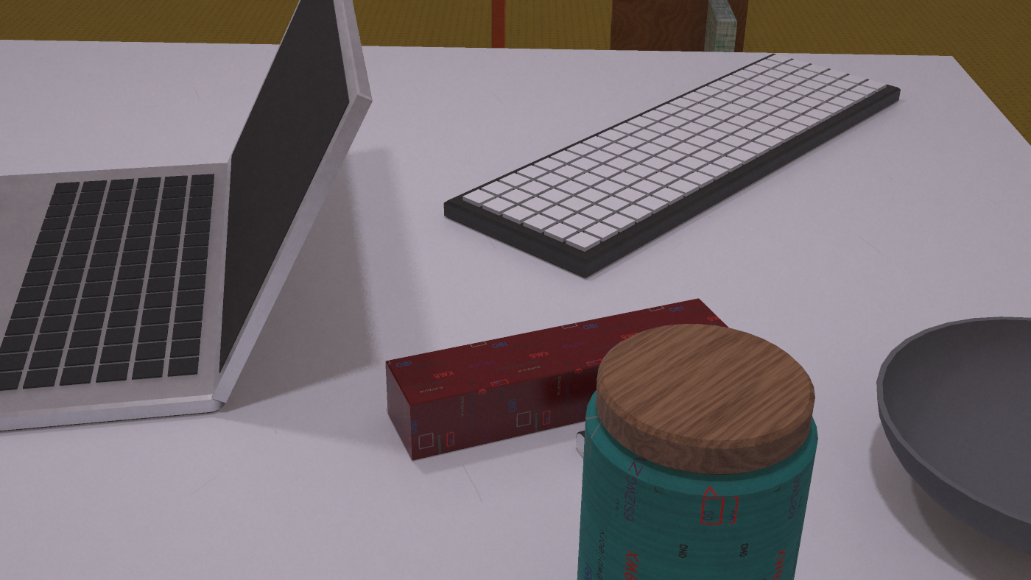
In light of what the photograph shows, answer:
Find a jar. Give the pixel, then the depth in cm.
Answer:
[696,458], 42.2 cm

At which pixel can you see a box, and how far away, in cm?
[512,380], 63.4 cm

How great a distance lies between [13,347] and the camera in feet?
2.286

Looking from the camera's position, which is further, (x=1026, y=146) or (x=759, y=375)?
(x=1026, y=146)

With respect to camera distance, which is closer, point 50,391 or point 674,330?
point 674,330

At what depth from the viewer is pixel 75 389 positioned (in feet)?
2.175

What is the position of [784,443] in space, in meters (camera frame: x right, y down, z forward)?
(0.094, 0.054, 0.428)

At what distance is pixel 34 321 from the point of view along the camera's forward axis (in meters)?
0.721

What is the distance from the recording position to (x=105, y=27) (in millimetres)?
3639

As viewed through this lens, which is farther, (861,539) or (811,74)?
(811,74)

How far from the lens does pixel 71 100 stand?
105.5 cm

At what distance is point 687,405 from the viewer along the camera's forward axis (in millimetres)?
438

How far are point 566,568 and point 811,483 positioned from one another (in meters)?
0.142

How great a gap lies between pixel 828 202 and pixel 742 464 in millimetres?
518

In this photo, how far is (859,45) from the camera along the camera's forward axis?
11.795 feet

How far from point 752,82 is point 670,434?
2.299ft

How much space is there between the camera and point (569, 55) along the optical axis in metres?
1.172

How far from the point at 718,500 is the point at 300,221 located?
28.2 cm

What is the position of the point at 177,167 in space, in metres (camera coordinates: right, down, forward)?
(-0.251, -0.091, 0.911)
